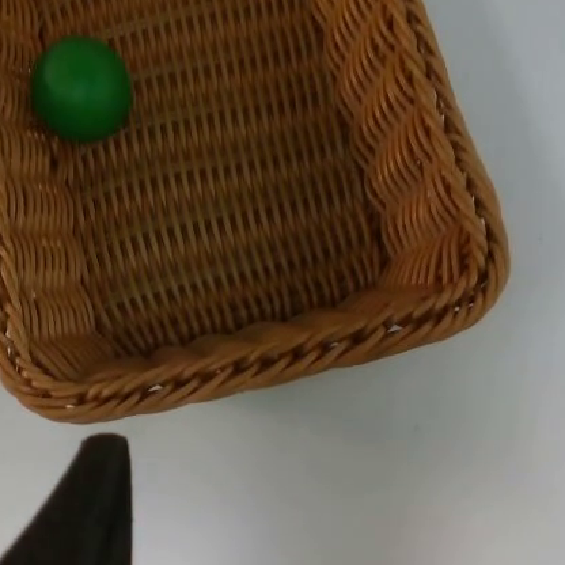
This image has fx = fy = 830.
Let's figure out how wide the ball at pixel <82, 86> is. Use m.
0.043m.
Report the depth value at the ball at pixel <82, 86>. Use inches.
13.5in.
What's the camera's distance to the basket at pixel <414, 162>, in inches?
13.0in.
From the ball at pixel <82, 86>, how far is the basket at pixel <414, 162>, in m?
0.138m.
